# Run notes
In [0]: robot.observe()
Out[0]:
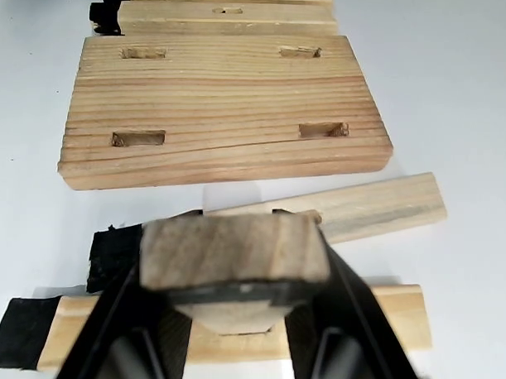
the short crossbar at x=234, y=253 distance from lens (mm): 58
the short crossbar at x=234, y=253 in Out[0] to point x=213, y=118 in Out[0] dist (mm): 143
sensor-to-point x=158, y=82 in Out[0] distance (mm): 193
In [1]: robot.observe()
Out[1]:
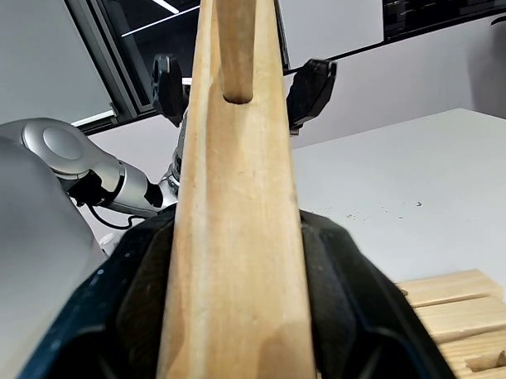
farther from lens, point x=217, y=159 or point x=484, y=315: point x=484, y=315
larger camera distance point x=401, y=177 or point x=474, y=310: point x=401, y=177
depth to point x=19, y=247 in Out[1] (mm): 186
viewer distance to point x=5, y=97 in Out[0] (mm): 203
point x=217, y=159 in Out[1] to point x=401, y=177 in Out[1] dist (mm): 557
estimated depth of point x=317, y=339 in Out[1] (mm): 63
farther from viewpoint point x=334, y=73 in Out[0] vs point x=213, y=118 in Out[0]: point x=334, y=73 in Out[0]
